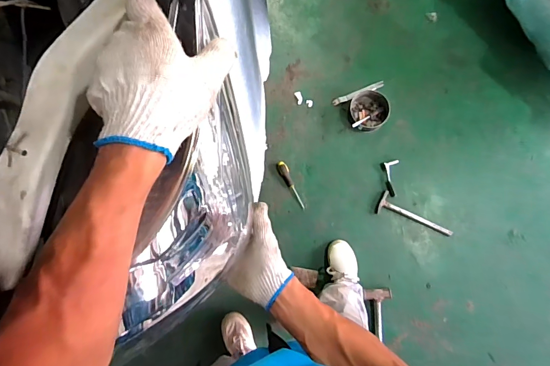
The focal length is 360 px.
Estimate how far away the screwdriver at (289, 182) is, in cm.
149.2
